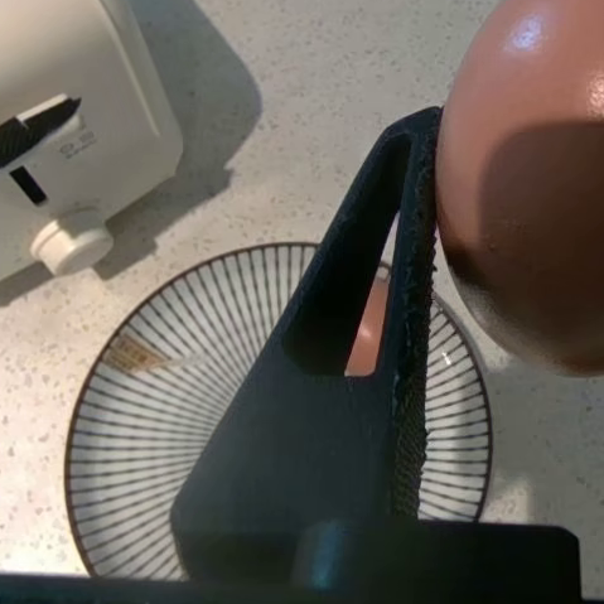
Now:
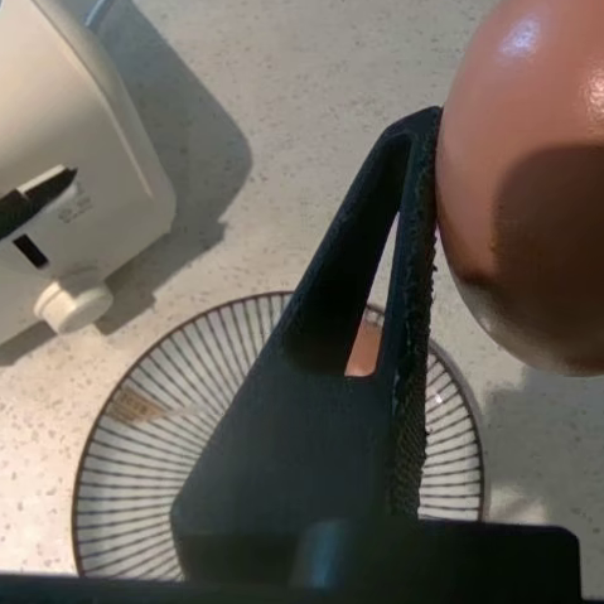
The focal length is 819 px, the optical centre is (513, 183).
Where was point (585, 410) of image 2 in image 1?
[599, 379]
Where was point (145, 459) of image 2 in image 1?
[142, 409]
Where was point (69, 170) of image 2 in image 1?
[72, 101]
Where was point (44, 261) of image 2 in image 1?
[43, 198]
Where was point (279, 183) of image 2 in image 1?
[289, 131]
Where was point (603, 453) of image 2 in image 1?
out of view
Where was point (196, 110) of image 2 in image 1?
[205, 51]
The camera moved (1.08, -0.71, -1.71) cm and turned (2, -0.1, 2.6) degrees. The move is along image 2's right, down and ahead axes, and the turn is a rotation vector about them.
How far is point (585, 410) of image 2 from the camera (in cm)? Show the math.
In image 1: (599, 379)
Lens distortion: small
Without the rotation = (599, 379) rotated by (-2, 0.1, -2.6) degrees = (611, 405)
Parallax in x = 611 - 585 = 26 px
Pixels from centre = 611 - 513 = 98 px
Depth = (focal length * move right - pixels from centre * move ahead) / parallax = (819 * 1.08 - 98 * (-1.71)) / 26 = (884.52 - (-167.58)) / 26 = 1052.1 / 26 = 40.5 cm
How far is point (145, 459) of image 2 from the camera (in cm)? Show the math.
In image 1: (142, 409)
Lens distortion: small
Without the rotation = (142, 409) rotated by (-2, 0.1, -2.6) degrees = (151, 457)
Parallax in x = 151 - 145 = 6 px, too small to triangulate
Depth ~ 36.5 cm
